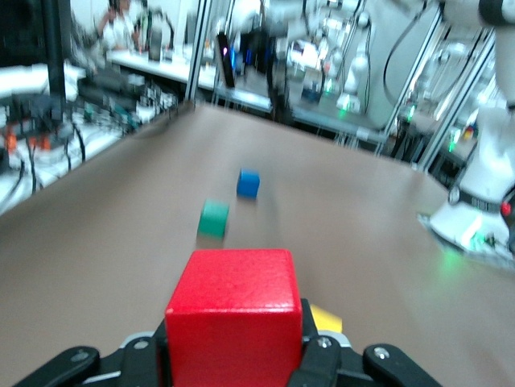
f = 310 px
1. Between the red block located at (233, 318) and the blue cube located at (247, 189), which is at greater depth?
the blue cube
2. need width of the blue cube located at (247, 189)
0.05 meters
